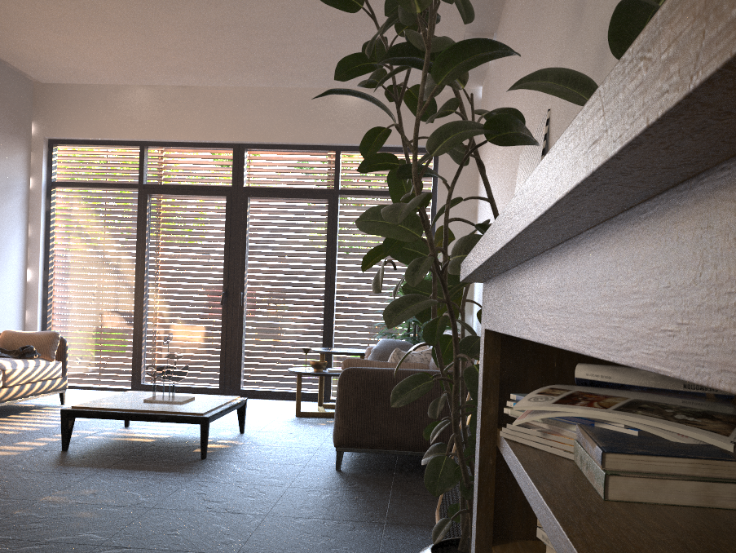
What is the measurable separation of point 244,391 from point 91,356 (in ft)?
6.23

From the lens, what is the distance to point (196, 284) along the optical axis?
8405 millimetres

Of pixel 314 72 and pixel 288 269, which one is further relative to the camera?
pixel 288 269

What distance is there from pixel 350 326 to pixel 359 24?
3.40 m

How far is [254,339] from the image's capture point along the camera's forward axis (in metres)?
8.32

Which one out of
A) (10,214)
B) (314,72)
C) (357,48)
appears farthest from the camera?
(10,214)

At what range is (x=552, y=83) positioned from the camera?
1.45 meters

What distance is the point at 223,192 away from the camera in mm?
8354

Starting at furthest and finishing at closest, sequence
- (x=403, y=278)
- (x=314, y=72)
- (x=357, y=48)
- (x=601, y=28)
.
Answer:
(x=314, y=72)
(x=357, y=48)
(x=601, y=28)
(x=403, y=278)

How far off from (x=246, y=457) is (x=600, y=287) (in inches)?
187

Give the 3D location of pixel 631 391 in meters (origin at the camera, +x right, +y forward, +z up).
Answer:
(0.44, 1.20, -0.19)

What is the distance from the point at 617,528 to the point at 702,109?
0.62 m

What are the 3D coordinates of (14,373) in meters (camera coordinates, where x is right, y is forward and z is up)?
(-3.06, 6.19, -0.84)

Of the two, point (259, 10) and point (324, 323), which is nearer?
point (259, 10)

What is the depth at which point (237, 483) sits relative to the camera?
424 centimetres

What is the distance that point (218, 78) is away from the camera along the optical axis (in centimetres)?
770

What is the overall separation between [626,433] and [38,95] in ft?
29.0

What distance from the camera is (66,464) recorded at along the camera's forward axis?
4.54m

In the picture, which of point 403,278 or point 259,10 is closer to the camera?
point 403,278

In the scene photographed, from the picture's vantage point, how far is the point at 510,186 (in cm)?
481

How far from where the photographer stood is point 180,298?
331 inches

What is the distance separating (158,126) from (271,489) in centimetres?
547

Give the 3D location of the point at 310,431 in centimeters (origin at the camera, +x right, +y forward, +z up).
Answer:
(-49, 613, -133)
